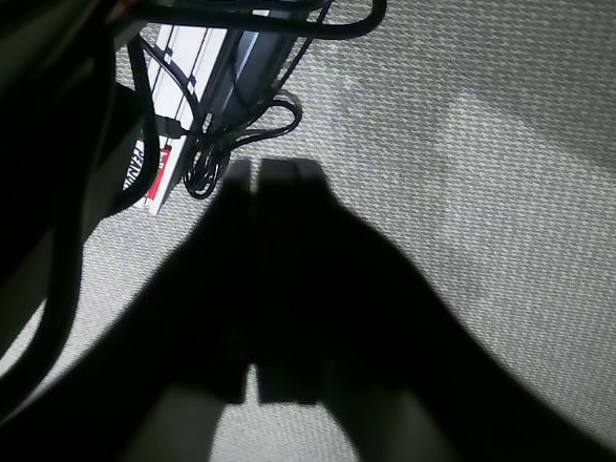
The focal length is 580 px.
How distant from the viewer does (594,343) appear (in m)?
0.818

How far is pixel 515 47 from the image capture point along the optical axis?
0.580m

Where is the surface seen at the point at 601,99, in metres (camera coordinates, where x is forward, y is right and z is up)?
(0.599, 0.300, 0.135)

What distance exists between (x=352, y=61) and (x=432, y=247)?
0.271 m

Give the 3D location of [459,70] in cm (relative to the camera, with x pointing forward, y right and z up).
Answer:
(60.3, 15.6, 16.7)

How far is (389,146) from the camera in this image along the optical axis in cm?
67.1

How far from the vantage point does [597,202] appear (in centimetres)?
67.6

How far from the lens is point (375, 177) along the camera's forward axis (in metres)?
0.702

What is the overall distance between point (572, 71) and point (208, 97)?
0.371 m

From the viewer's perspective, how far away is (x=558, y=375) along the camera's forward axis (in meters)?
0.870

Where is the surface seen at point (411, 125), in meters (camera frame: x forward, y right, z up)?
(0.649, 0.116, 0.119)

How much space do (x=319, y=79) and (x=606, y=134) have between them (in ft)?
1.021

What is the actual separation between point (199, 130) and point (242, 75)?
7.7 centimetres

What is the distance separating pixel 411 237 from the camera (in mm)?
749

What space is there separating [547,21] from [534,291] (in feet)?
1.181

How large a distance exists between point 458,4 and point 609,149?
0.767ft

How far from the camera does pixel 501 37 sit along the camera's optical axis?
0.575 m

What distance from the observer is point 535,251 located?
0.733 metres
